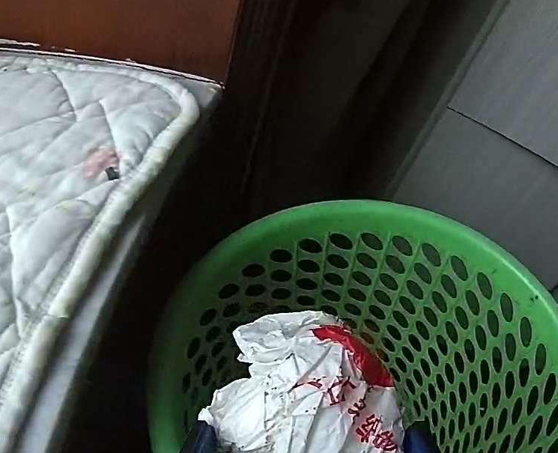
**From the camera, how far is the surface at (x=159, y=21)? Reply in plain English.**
I'd say 27.3 cm.

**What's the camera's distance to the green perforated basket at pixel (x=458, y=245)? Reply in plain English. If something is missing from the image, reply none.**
The depth is 31.7 cm.

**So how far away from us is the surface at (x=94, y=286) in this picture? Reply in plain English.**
The depth is 18.7 cm.

